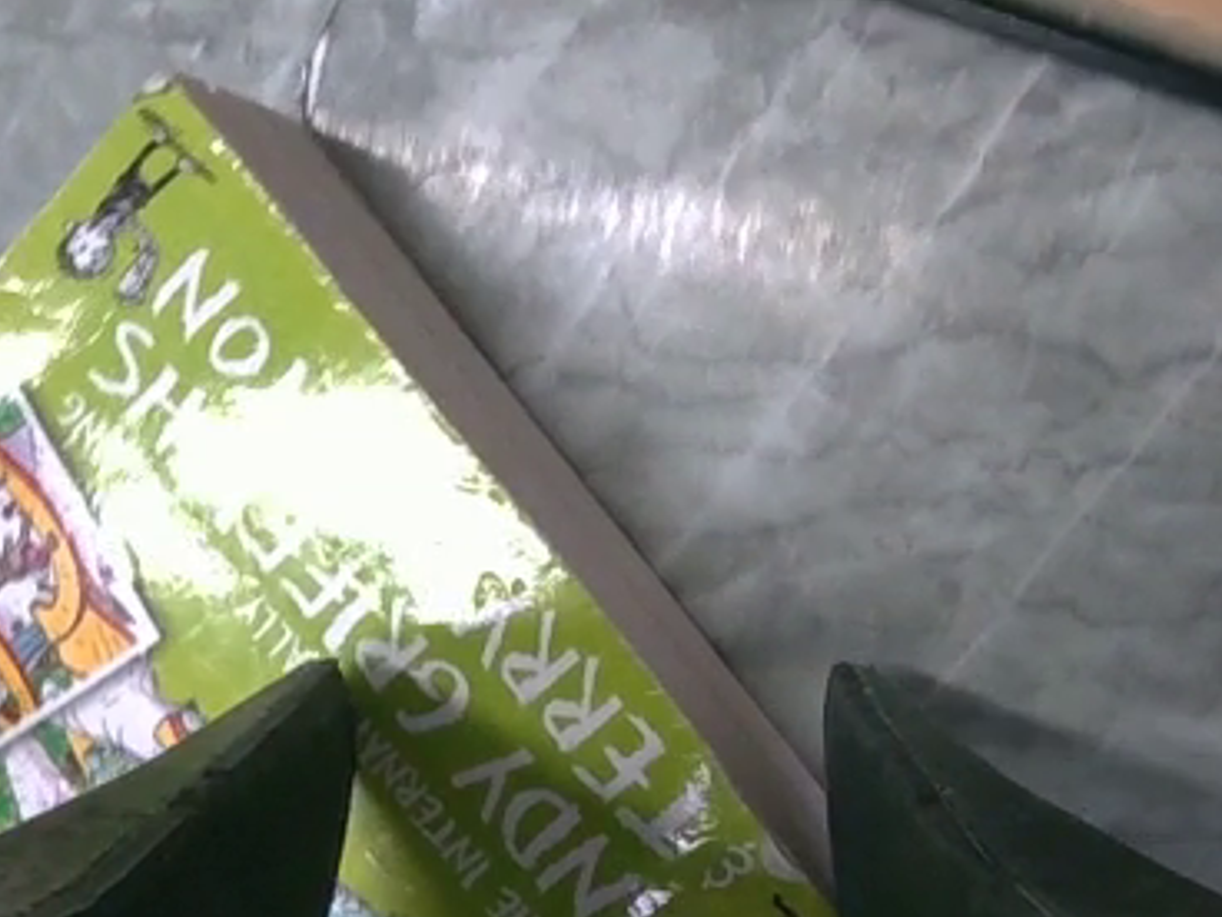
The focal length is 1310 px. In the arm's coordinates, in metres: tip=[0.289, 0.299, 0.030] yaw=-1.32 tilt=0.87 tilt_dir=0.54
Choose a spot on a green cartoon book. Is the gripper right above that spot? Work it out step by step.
Green cartoon book: at (200, 453)
Where the gripper would land: (584, 700)
Gap right in the image: about -0.043 m
Gap up in the image: about 0.029 m
Image right, in the arm's axes = (cos(yaw), sin(yaw)) = (cos(-1.32), sin(-1.32)) = (0.248, -0.969)
Image up, in the arm's axes = (-sin(yaw), cos(yaw)) = (0.969, 0.248)
Move = gap right * image right + gap up * image up = -0.043 * (0.248, -0.969) + 0.029 * (0.969, 0.248) = (0.017, 0.049) m
New position = tip + move = (0.289, 0.299) + (0.017, 0.049) = (0.306, 0.348) m
Length of the move = sqrt(0.017^2 + 0.049^2) = 0.052 m
Lined up (within 0.02 m)? 0.052 >= 0.02, so no
